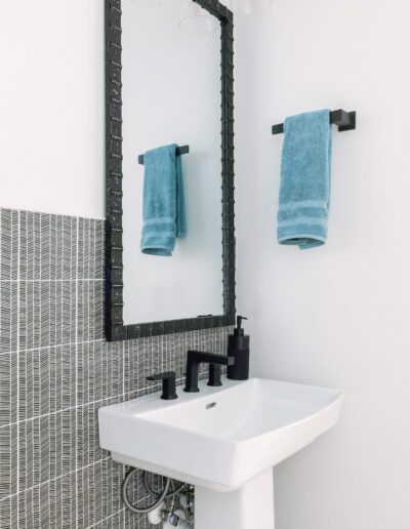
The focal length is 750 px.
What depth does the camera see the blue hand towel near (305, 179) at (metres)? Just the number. 2.15
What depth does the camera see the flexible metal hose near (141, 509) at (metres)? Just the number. 1.98
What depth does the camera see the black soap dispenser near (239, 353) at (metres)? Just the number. 2.21
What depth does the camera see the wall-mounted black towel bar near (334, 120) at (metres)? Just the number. 2.14
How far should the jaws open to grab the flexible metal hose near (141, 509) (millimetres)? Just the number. 110
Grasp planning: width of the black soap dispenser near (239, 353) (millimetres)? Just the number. 60
